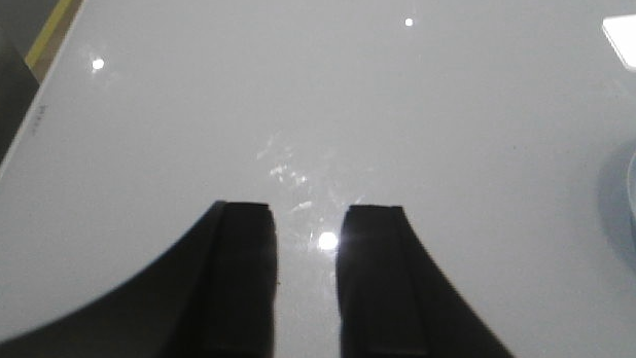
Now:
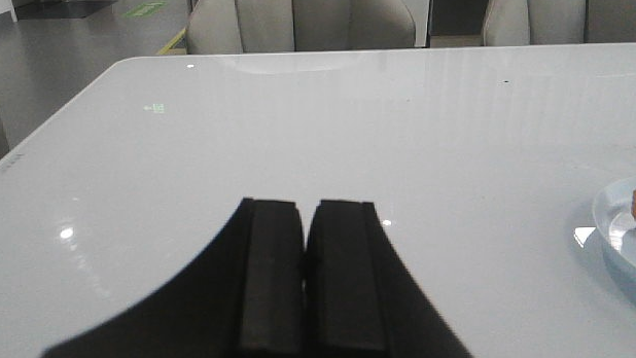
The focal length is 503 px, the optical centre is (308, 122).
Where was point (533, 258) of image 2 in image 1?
[560, 228]
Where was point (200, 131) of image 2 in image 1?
[216, 59]
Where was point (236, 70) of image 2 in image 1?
out of view
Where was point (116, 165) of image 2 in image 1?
[140, 115]
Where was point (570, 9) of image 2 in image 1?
out of view
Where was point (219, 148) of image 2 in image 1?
[239, 85]
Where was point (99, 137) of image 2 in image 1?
[115, 74]
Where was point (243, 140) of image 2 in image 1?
[262, 71]
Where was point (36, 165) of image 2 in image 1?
[62, 119]
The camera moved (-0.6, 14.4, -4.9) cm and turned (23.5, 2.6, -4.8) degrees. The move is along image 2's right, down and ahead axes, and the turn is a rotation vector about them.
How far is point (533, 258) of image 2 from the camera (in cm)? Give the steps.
Match in image 1: (560, 228)
Lens distortion: small
Corrected for the turn = (560, 228) rotated by (-23.5, -2.6, 4.8) degrees = (559, 499)
Disparity in y = 499 − 258 = 241 px
Pixels from centre = 499 − 122 = 377 px
Depth = (focal length × move down − pixels from centre × move ahead) / disparity = (503 × 14.4 − 377 × (-4.9)) / 241 = (7243.2 − (-1847.3)) / 241 = 9090.5 / 241 = 37.7 cm
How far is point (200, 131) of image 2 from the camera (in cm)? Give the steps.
Match in image 1: (216, 59)
Lens distortion: small
Corrected for the turn = (216, 59) rotated by (-23.5, -2.6, 4.8) degrees = (186, 261)
Disparity in y = 261 − 131 = 130 px
Pixels from centre = 261 − 122 = 139 px
Depth = (focal length × move down − pixels from centre × move ahead) / disparity = (503 × 14.4 − 139 × (-4.9)) / 130 = (7243.2 − (-681.1)) / 130 = 7924.3 / 130 = 61.0 cm
